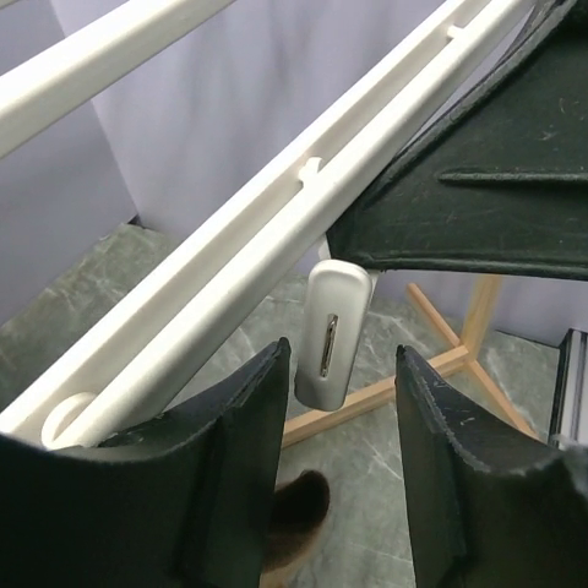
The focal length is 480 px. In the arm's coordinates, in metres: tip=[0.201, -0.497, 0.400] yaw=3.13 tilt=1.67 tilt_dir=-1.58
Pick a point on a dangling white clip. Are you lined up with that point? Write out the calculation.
Dangling white clip: at (339, 290)
Where the gripper would land, going straight down: (341, 354)
Offset right in the picture ≈ 0.000 m
Offset up in the picture ≈ -0.009 m (measured in the arm's xy plane; from this camera angle, the point appears above the landing spot)
Picture right, in the arm's axes = (cos(yaw), sin(yaw)) = (cos(3.13), sin(3.13)) = (-1.000, 0.012)
Picture up, in the arm's axes = (-sin(yaw), cos(yaw)) = (-0.012, -1.000)
Move = offset right · picture right + offset up · picture up = 0.000 · (-1.000, 0.012) + (-0.009) · (-0.012, -1.000) = (0.000, 0.009) m
New position = tip + move = (0.201, -0.497) + (0.000, 0.009) = (0.201, -0.488) m
Length of the move = √(0.000² + 0.009²) = 0.009 m
Lined up (within 0.02 m)? 0.009 < 0.02, so yes
